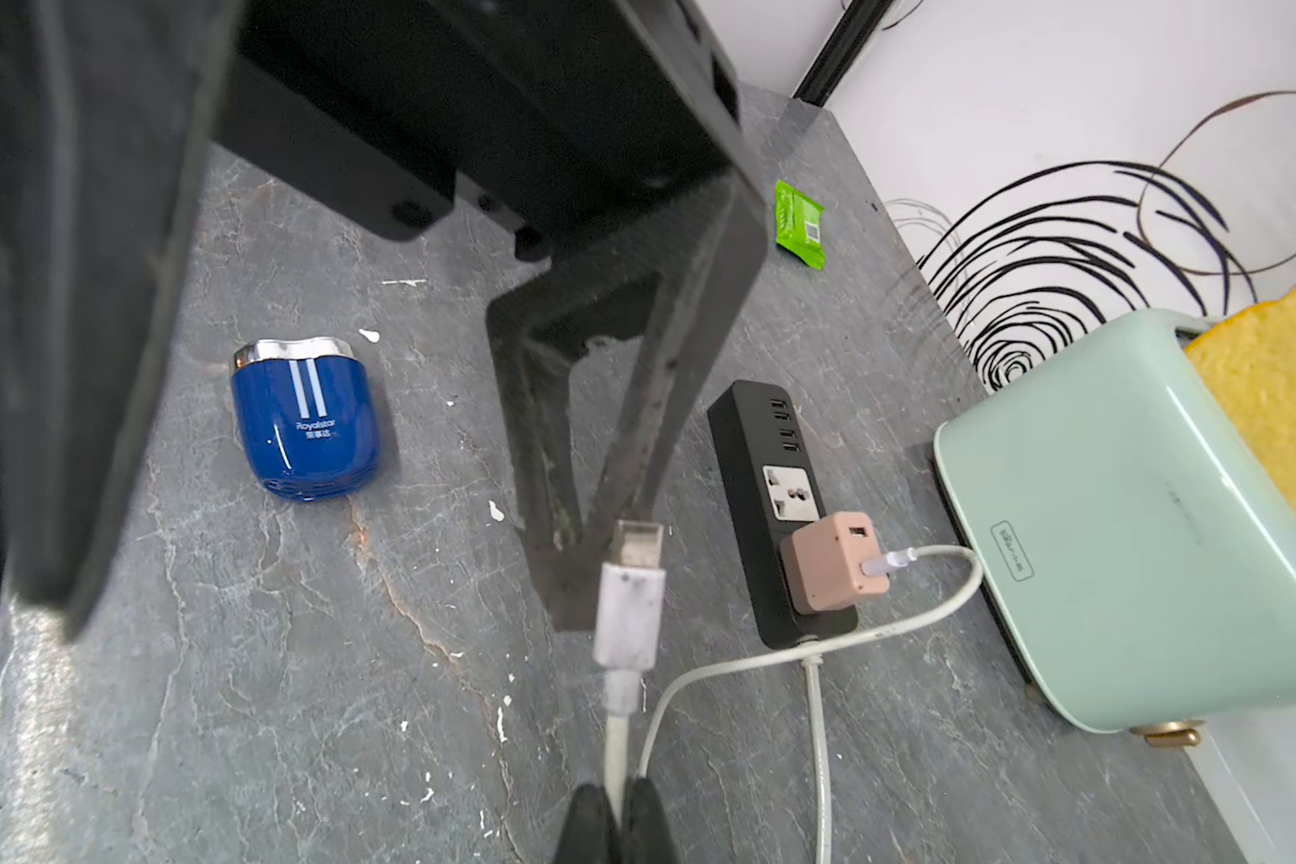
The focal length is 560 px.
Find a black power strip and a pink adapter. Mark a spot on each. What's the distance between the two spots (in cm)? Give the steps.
Black power strip: pixel (747, 448), depth ~ 34.9 cm
Pink adapter: pixel (830, 571), depth ~ 28.5 cm
Difference across the image ~ 6.8 cm
Depth difference = 34.9 - 28.5 = 6.4 cm
Total distance = sqrt(difference across the image**2 + depth difference**2) = sqrt(6.8**2 + 6.4**2) = 9.3 cm
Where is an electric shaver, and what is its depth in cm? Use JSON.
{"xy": [305, 417], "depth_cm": 24.4}
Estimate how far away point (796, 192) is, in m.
0.542
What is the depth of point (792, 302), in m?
0.490
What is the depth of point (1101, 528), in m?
0.345
